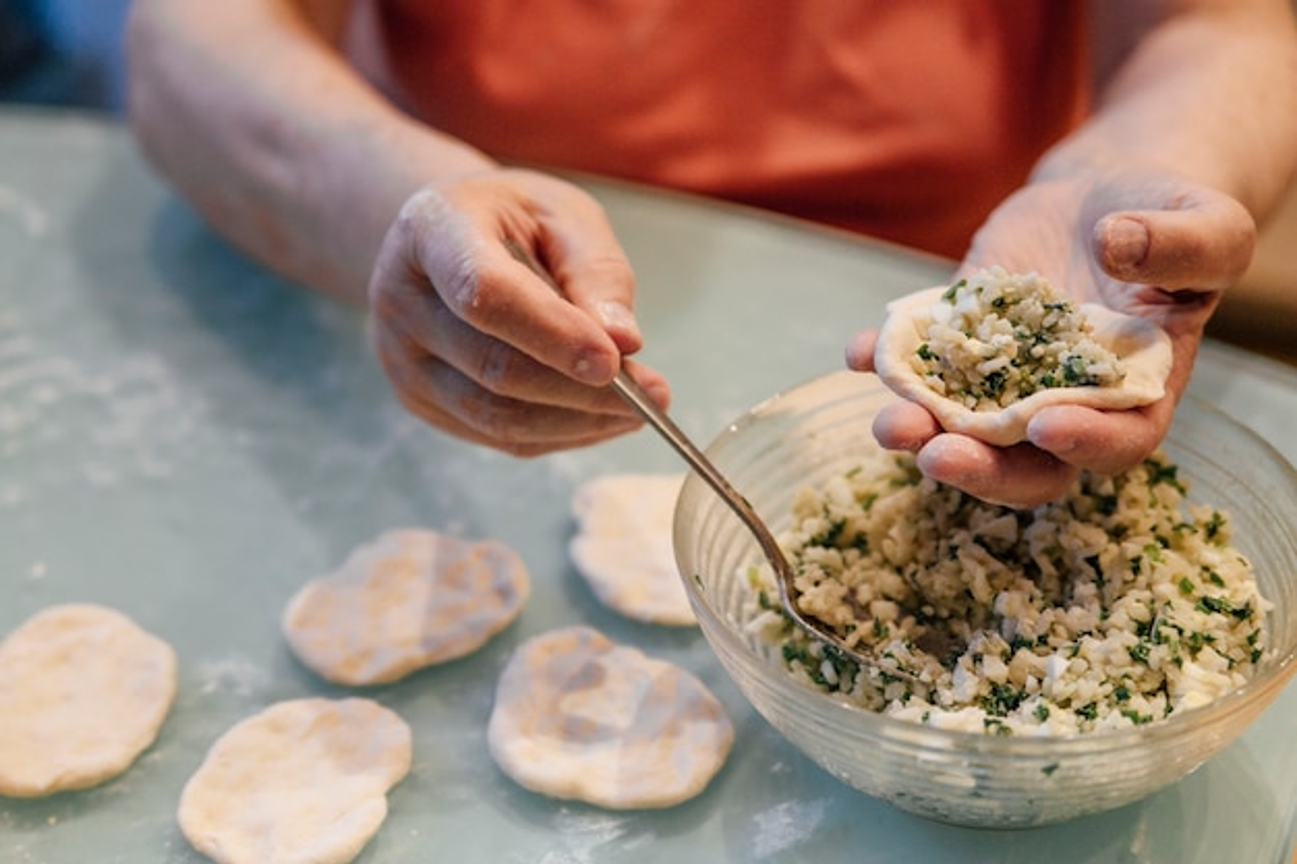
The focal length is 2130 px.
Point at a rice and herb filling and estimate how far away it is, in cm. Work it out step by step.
Position in the image: (1018, 599)
Edge pixels: (753, 583), (1262, 616)
Span in the image = sqrt((1262 - 753)^2 + (616 - 583)^2) = 510 px
Real span: about 15.1 cm
Depth = focal length * real span / span in the image = 2130 * 15.1 / 510 = 63.1 cm
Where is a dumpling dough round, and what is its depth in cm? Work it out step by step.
Position in the image: (1020, 413)
Edge pixels: (875, 367), (1169, 371)
Span in the image = sqrt((1169 - 875)^2 + (371 - 367)^2) = 294 px
Real span: about 8.8 cm
Depth = focal length * real span / span in the image = 2130 * 8.8 / 294 = 63.8 cm
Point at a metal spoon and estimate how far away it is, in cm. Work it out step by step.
Position in the image: (728, 498)
Edge pixels: (508, 241), (910, 680)
Span in the image = sqrt((910 - 508)^2 + (680 - 241)^2) = 595 px
Real span: about 18.2 cm
Depth = focal length * real span / span in the image = 2130 * 18.2 / 595 = 65.2 cm
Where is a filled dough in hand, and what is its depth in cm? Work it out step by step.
Position in the image: (1016, 355)
Edge pixels: (875, 349), (1171, 359)
Span in the image = sqrt((1171 - 875)^2 + (359 - 349)^2) = 296 px
Real span: about 8.7 cm
Depth = focal length * real span / span in the image = 2130 * 8.7 / 296 = 62.6 cm
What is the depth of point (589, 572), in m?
0.73
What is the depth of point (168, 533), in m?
0.76
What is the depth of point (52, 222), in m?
0.94
